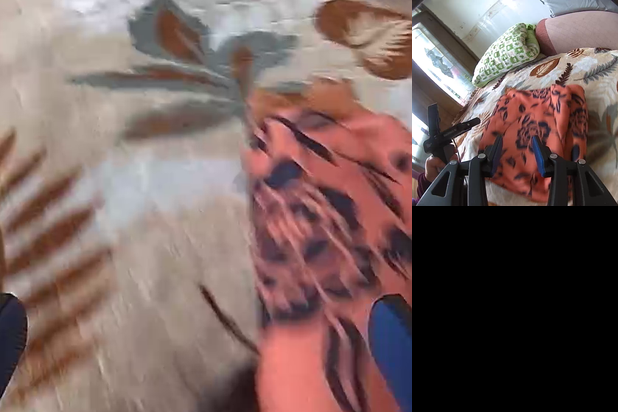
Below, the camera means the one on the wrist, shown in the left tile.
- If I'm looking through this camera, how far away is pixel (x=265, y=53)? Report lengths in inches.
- 11.7 inches.
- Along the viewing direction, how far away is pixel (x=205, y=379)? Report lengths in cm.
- 17.2 centimetres.
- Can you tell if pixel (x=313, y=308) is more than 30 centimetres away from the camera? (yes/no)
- No.
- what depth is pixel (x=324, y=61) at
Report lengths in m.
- 0.315 metres.
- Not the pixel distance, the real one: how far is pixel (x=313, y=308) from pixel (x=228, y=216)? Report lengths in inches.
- 3.2 inches.
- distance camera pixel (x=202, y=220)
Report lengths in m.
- 0.213 metres.
